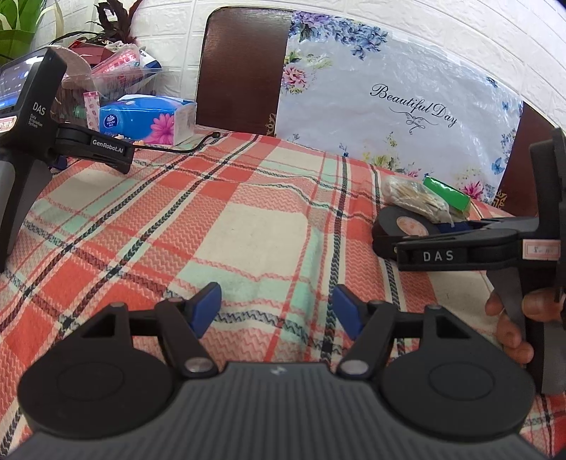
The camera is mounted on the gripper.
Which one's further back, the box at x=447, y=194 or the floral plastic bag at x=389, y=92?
The floral plastic bag is the farther one.
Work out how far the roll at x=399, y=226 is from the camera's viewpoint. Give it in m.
Depth: 0.232 meters.
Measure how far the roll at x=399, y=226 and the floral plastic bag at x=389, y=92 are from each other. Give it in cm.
That's roughly 28.3 centimeters.
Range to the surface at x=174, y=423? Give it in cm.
Depth: 4.0 centimeters.
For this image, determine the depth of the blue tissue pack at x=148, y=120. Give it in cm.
About 31.5 centimeters from the camera.
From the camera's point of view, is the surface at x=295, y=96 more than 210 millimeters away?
yep
